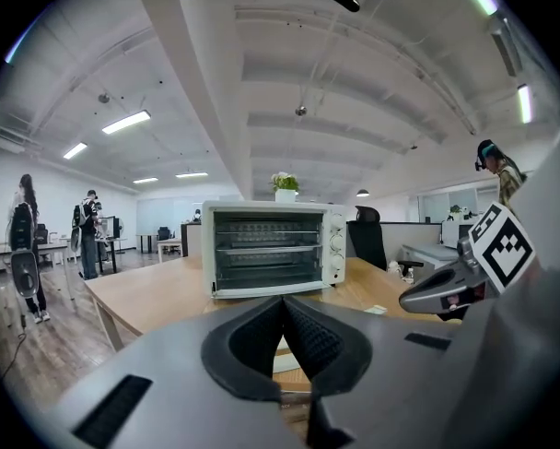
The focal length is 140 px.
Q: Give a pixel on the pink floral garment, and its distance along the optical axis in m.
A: The camera can't see the pink floral garment from here.
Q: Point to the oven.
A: (x=265, y=249)
